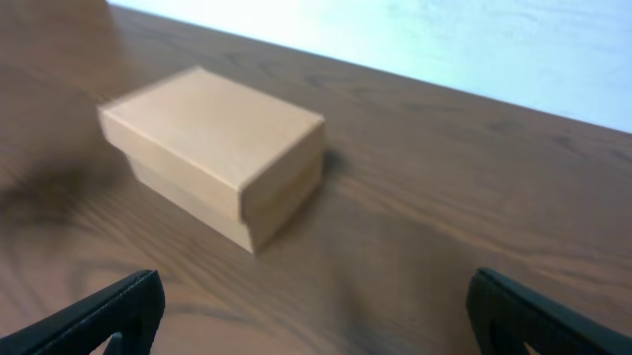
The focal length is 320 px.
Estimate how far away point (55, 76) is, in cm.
59.2
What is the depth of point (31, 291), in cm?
29.9
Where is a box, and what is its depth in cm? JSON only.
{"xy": [220, 144], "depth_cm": 29.8}
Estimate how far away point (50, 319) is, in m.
0.067
